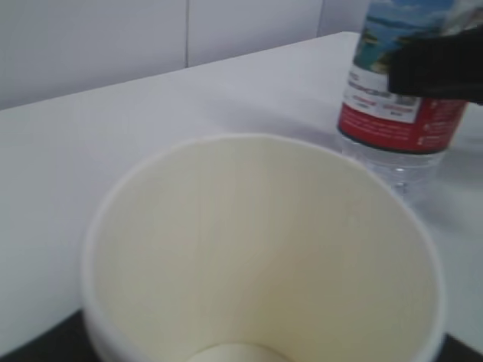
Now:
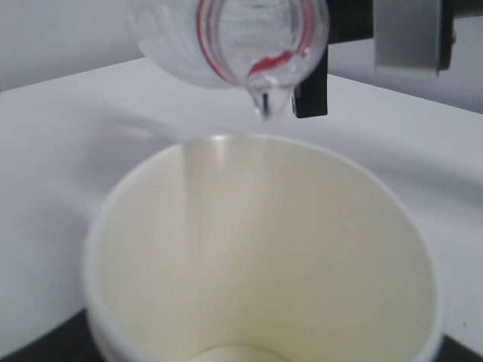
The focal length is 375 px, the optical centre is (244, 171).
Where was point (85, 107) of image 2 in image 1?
[261, 82]
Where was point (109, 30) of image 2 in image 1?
[267, 16]
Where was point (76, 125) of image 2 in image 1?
[261, 96]
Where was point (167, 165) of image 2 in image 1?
moved
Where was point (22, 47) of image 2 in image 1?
[205, 30]
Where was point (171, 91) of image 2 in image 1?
[328, 71]
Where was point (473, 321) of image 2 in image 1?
out of view
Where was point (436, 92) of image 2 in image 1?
out of view
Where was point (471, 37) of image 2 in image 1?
out of view
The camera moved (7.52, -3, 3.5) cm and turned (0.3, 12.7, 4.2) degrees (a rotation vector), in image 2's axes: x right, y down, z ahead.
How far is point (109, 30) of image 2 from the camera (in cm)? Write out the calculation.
Match in image 1: (267, 16)
Lens distortion: small
With the camera's turn undone = (267, 16) rotated by (-0.3, -12.7, -4.2) degrees = (172, 18)
Parallax in x = 172 − 109 = 63 px
Pixels from centre = 172 − 244 = -72 px
Depth = (focal length × move right − pixels from centre × move ahead) ÷ parallax = (375 × 7.52 − (-72) × 3.5) ÷ 63 = (2820 − (-252)) ÷ 63 = 3072 ÷ 63 = 48.8 cm
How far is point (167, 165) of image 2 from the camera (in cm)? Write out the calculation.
Match in image 1: it moved, so can't triangulate
Estimated depth ≈ 9.7 cm
